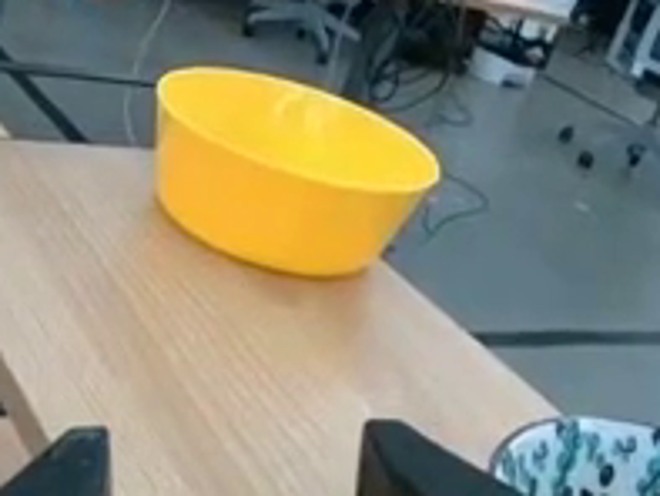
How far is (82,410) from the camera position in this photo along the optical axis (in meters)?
0.294

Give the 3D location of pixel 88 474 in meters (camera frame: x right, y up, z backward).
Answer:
(-0.020, -0.019, -0.088)

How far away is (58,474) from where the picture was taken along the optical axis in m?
0.087

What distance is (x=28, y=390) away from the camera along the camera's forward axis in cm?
29.3

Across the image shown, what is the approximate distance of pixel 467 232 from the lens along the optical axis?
11.469 feet

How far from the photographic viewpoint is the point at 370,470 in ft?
0.328

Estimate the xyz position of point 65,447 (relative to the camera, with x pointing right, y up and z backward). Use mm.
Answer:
(-24, -18, -94)

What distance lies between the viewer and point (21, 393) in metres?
0.291

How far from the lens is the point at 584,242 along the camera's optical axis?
3785 millimetres

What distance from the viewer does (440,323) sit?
0.427 meters

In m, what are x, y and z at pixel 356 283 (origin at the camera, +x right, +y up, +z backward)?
(0.008, -0.014, -0.437)

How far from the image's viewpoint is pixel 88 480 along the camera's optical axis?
0.086 metres
